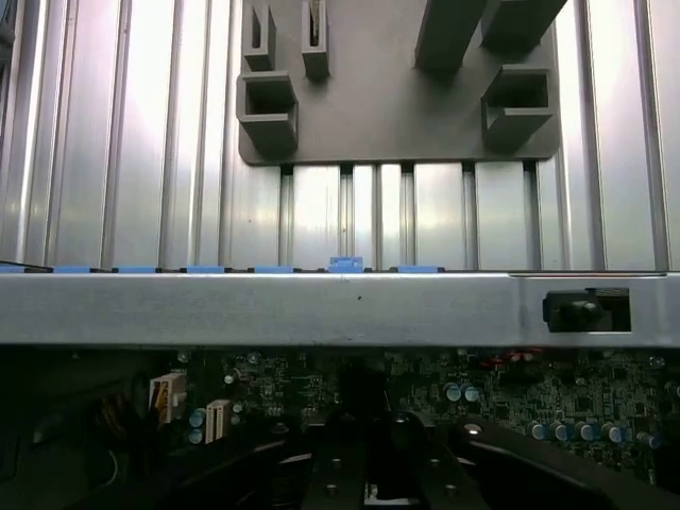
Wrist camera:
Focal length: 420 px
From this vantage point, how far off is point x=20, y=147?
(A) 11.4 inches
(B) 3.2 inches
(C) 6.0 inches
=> A
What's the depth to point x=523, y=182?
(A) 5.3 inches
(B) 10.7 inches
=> B
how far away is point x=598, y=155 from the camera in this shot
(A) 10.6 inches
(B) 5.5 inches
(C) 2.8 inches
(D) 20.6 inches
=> A
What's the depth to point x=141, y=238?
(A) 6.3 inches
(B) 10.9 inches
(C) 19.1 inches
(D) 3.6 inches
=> B
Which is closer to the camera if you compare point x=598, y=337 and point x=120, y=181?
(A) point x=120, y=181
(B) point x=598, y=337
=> B
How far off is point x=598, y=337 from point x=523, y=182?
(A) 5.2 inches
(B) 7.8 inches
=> B
